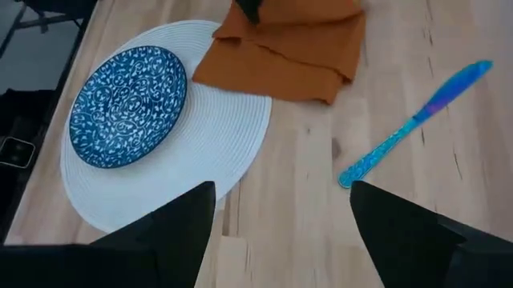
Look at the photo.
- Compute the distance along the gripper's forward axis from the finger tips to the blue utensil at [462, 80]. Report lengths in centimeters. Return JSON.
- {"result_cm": 21.3}
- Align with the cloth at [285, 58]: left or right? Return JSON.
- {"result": "right"}
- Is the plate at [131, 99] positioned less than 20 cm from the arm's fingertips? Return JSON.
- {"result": false}
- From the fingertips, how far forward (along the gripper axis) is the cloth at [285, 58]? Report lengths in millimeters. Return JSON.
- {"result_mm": 296}
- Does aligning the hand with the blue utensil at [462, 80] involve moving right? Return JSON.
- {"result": true}
